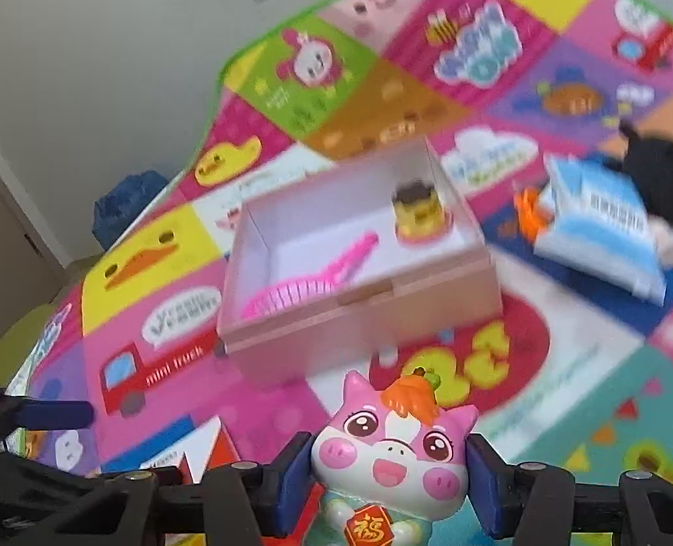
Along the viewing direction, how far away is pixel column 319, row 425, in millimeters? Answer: That's 317 mm.
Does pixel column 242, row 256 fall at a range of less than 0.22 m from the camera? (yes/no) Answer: No.
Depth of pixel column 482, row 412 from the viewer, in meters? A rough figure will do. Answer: It's about 0.28 m away.
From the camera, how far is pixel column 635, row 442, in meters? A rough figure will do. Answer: I'd estimate 0.22 m.
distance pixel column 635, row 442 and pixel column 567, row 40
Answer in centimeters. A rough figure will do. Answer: Just about 60 cm.
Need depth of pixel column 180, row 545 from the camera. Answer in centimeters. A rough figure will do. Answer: Maybe 28 cm.
